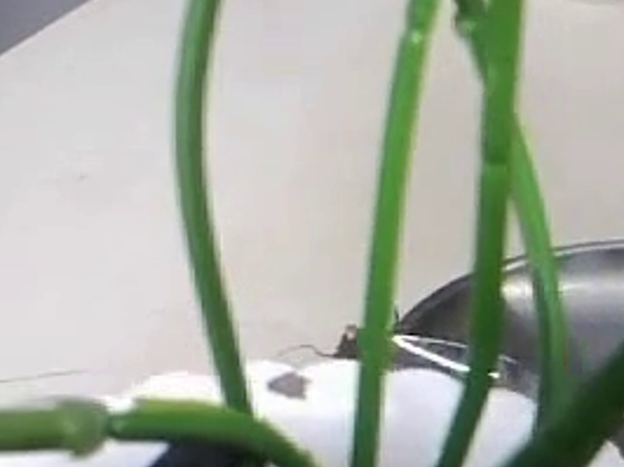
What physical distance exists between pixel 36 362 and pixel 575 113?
278 mm

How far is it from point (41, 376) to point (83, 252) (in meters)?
0.071

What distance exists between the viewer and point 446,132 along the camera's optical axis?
495mm

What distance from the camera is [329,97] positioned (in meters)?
0.527

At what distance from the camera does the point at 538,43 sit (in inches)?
23.69

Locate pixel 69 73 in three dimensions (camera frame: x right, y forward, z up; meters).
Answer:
(-0.110, 0.547, 0.073)

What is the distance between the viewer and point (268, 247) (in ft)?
1.326

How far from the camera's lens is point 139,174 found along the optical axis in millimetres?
453

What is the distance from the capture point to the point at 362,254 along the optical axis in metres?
0.401

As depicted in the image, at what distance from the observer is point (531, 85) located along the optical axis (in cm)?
54.7

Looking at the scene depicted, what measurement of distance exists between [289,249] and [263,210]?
31mm

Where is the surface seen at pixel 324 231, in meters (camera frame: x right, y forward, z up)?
(0.005, 0.415, 0.001)

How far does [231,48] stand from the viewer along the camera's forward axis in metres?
0.584

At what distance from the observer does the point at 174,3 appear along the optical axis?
2.111ft

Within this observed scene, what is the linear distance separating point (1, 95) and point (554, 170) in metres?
0.242

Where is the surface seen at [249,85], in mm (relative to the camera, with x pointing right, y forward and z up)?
(-28, 540, 68)

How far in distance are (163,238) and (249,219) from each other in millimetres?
32
